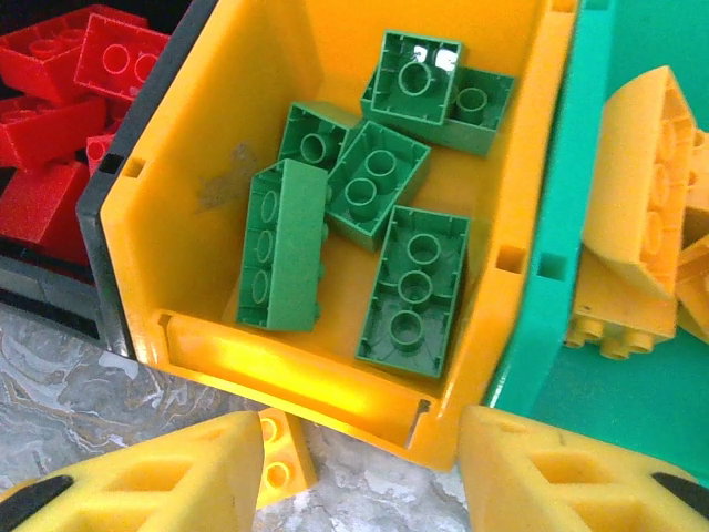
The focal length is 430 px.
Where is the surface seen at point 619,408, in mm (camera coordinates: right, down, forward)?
(99, 53, 161)

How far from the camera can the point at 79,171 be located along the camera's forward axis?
198 mm

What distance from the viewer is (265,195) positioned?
0.595ft

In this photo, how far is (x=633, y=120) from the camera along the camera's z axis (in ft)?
0.41

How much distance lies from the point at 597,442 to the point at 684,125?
124mm

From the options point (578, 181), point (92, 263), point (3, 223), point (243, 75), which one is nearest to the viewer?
point (578, 181)

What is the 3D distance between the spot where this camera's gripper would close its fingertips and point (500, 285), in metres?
0.05

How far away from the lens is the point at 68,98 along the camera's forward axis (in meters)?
0.20

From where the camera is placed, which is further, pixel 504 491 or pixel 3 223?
pixel 3 223

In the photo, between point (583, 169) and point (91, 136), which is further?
point (91, 136)

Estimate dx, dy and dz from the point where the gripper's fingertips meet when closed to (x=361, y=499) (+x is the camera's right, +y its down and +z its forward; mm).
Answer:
(1, 54, 72)

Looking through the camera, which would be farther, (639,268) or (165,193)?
(165,193)

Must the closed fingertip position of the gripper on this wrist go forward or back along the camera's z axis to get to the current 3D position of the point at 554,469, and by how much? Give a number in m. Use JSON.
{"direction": "back", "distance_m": 0.022}

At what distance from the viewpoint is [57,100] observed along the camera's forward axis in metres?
0.19

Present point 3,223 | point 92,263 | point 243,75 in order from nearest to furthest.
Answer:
point 92,263, point 243,75, point 3,223

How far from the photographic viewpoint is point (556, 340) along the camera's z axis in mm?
100

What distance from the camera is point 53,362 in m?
0.20

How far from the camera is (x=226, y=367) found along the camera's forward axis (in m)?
0.15

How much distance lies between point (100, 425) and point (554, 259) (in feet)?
0.64

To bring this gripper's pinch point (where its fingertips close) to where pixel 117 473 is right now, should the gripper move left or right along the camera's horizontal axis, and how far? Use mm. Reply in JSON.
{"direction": "left", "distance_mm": 38}

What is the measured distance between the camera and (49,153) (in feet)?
0.63

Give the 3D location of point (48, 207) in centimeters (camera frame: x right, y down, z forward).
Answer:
(-13.7, -2.6, 19.1)

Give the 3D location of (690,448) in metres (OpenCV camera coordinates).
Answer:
(0.120, 0.065, 0.154)

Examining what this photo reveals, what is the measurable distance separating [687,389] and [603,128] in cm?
10.5

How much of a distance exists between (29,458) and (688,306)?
0.872 ft

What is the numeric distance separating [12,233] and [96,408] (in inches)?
3.38

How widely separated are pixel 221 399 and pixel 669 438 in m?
0.17
